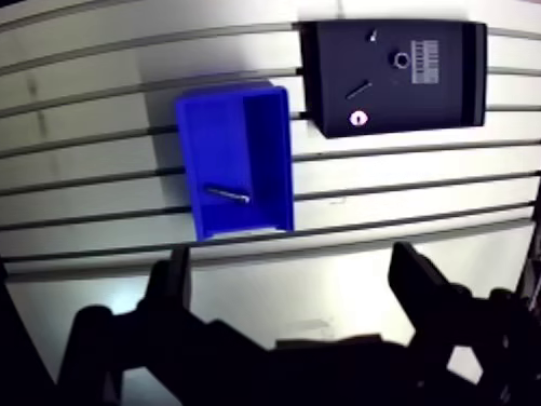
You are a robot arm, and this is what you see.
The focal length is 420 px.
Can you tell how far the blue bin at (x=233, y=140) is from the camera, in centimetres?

45.3

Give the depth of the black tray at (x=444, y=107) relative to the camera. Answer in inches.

18.3

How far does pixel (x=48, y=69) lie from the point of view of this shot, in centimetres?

38.7

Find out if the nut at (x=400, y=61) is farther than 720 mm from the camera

no

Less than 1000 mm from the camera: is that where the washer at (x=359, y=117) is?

yes

